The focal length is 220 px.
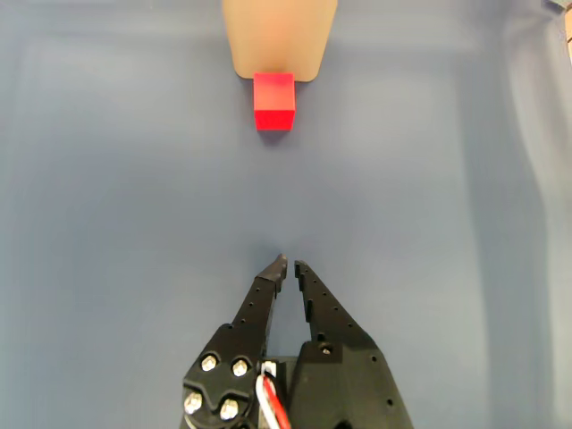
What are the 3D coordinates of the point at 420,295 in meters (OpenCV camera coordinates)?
(0.107, 0.062, 0.167)

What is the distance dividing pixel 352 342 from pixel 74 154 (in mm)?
235

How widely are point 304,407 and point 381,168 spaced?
170mm

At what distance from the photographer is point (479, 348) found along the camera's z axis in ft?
0.532

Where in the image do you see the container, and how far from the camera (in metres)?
[279, 37], 0.156 metres

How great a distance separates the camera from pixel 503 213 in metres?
0.179

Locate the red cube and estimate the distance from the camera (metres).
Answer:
[275,101], 0.162 metres

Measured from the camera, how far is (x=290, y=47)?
0.163m

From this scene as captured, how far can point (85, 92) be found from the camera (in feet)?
0.604

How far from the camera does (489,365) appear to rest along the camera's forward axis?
0.526 feet

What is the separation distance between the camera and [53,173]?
0.173 m

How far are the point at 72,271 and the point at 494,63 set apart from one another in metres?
0.401

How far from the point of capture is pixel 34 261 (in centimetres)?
16.2

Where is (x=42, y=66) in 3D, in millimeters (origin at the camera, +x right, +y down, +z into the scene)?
(-208, -130, 187)

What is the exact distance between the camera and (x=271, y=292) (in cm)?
10.8

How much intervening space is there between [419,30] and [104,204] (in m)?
0.316
